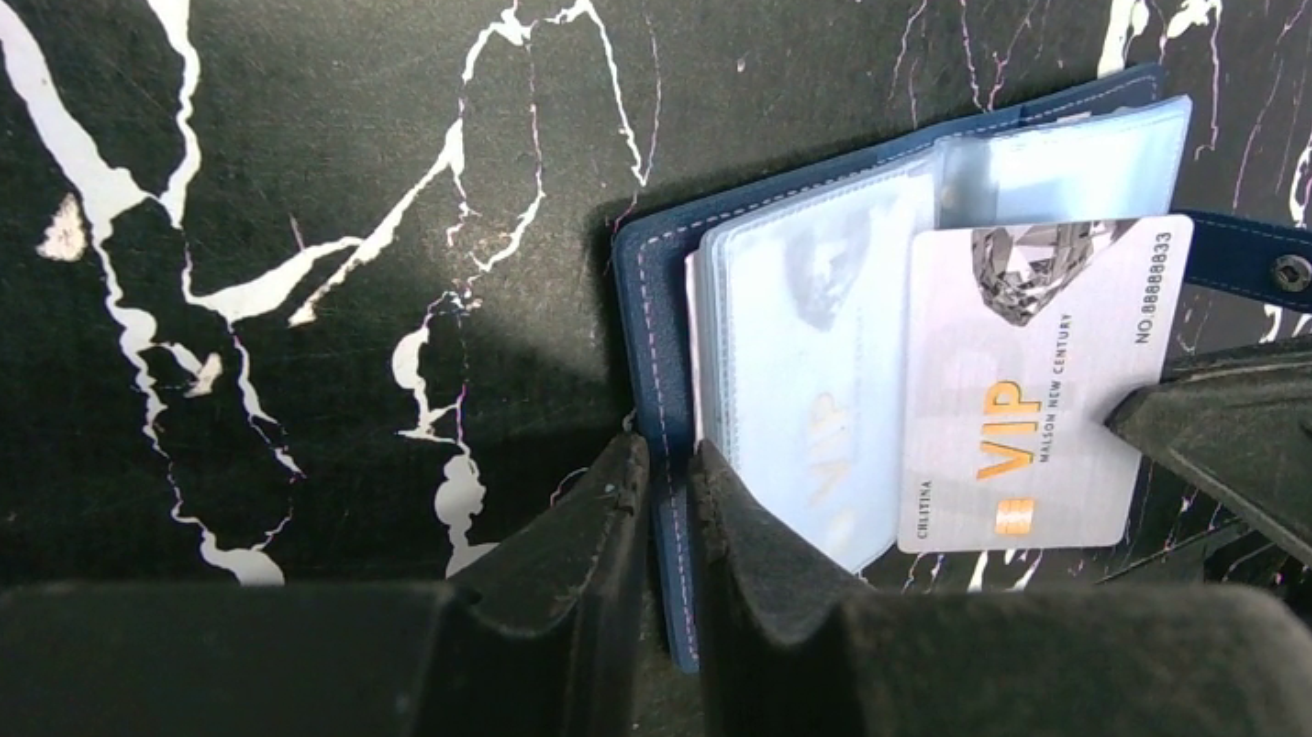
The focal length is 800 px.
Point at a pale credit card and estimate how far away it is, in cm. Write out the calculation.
Position in the image: (1043, 299)
Edges: (907, 377), (1136, 387)
Size in the image = sqrt((1136 - 907)^2 + (387 - 377)^2) = 229 px
True size: about 5.1 cm
Distance from the camera = focal length * true size / size in the image = 800 * 5.1 / 229 = 17.8 cm
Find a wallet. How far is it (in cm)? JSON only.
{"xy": [1237, 248], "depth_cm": 21.1}
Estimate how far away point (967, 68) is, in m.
0.165
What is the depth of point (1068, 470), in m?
0.183
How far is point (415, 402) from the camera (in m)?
0.124
